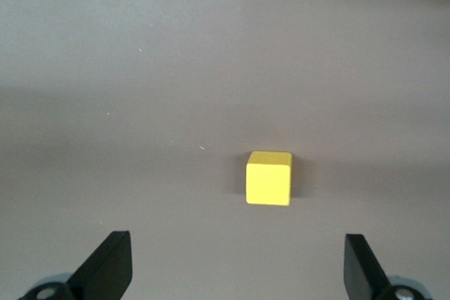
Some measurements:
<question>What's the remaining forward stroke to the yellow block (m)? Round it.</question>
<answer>To be level with the yellow block, the gripper must still advance 0.25 m.</answer>
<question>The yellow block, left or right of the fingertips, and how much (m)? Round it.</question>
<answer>Seen from the wrist camera, the yellow block is offset from the fingertips by 0.02 m right.</answer>
